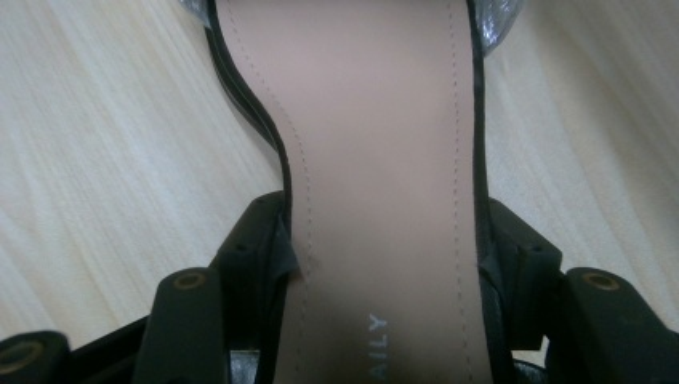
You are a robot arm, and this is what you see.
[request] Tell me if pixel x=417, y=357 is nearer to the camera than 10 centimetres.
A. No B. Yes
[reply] B. Yes
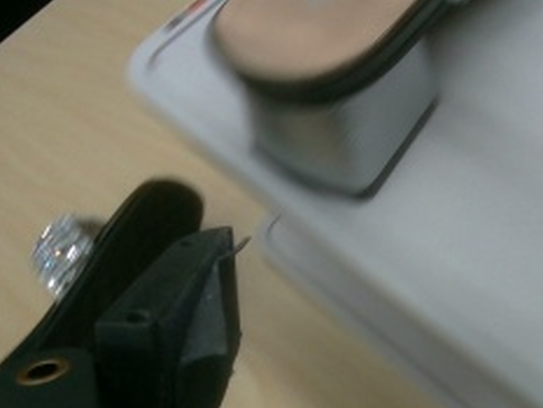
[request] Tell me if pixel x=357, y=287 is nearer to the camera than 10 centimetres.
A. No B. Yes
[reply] A. No
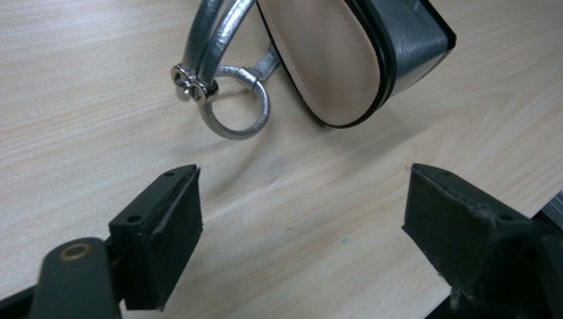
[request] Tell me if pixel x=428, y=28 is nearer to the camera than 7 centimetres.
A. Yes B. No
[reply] B. No
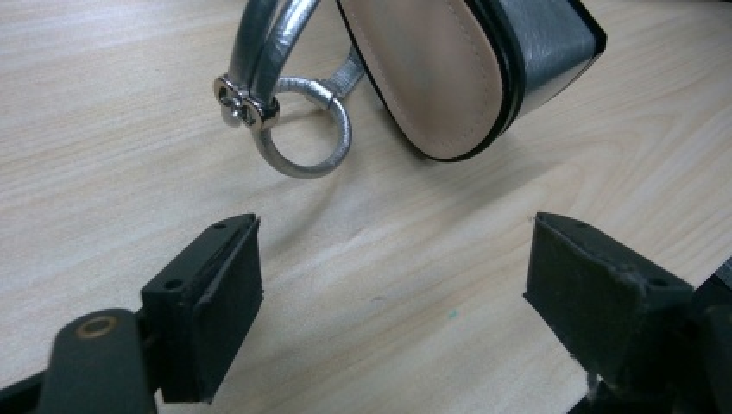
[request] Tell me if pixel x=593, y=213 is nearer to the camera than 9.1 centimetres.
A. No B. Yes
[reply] A. No
